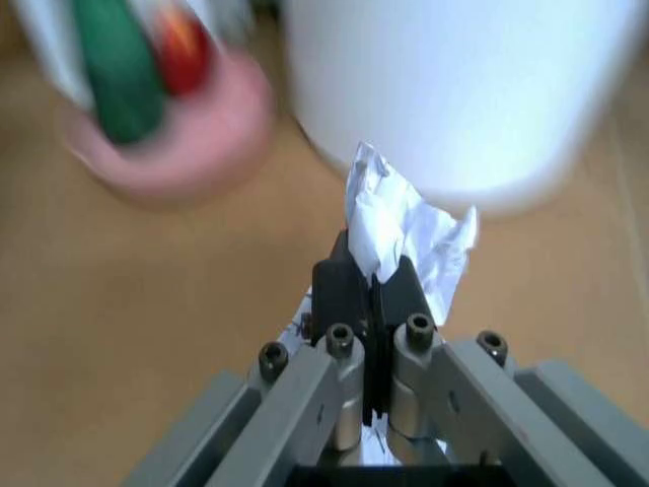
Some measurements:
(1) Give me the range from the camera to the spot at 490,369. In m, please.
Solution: 0.072 m
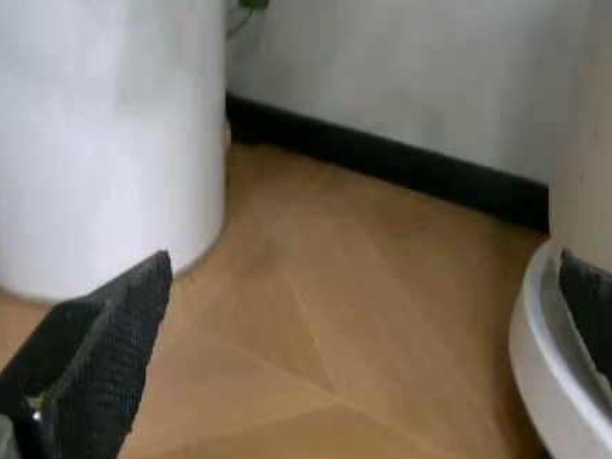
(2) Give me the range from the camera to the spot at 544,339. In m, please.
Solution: 0.373 m
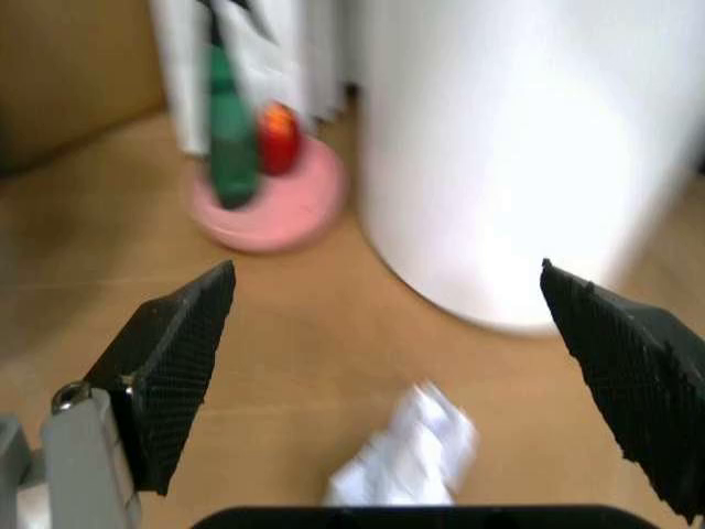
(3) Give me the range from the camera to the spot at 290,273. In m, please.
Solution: 0.432 m
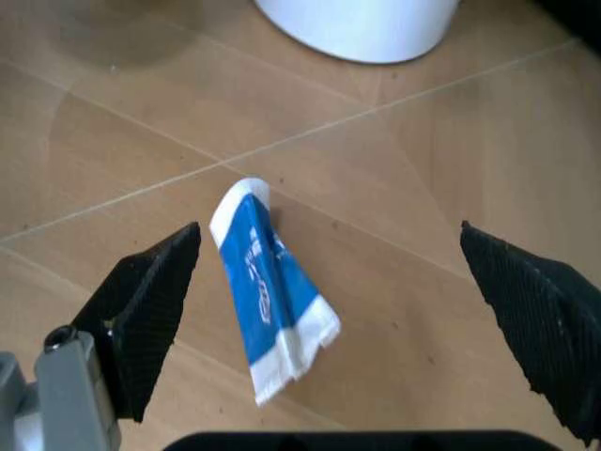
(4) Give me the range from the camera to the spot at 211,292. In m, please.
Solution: 0.259 m
